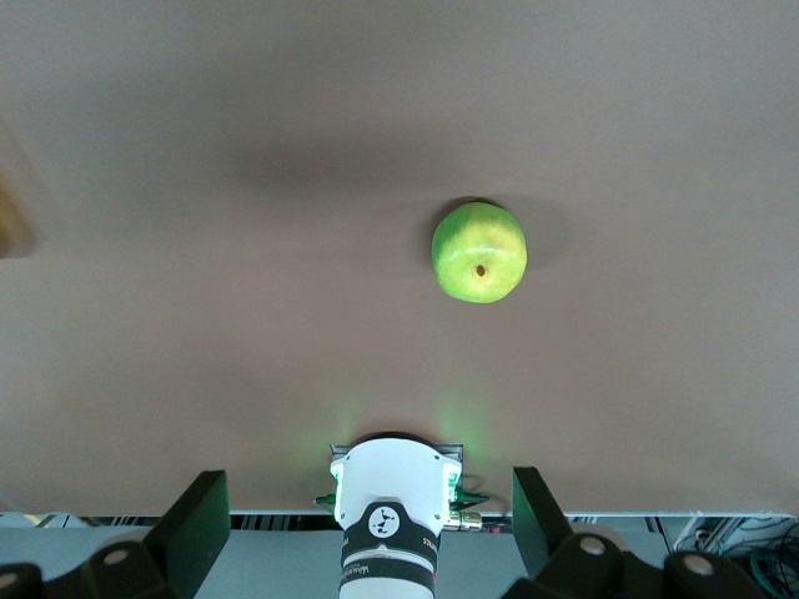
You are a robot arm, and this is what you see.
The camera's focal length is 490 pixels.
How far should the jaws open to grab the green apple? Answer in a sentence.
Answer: My estimate is 7.5 cm.
